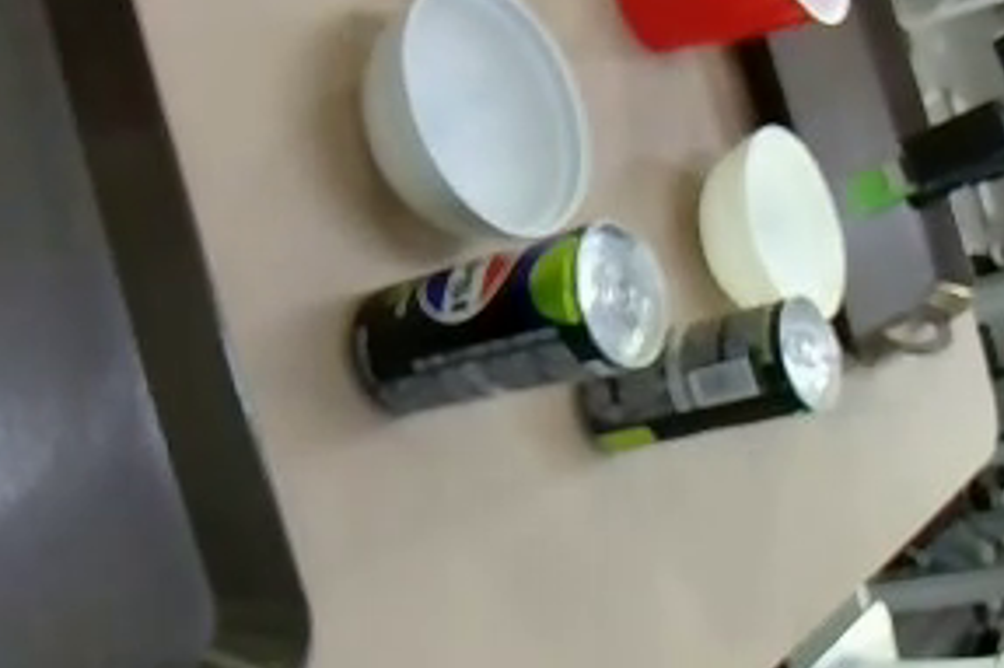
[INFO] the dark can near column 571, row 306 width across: 5.1 cm.
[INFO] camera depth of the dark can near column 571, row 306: 43.7 cm.
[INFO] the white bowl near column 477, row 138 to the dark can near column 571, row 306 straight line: 16.0 cm.
